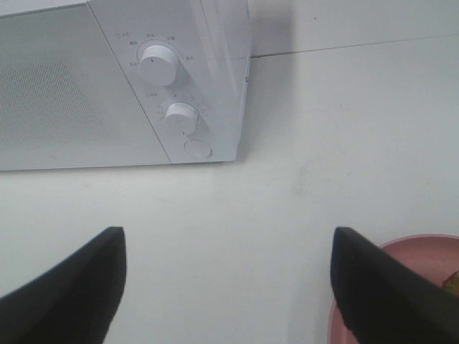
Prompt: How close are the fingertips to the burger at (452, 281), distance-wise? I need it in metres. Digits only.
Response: 0.266

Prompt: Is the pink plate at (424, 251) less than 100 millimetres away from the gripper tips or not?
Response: No.

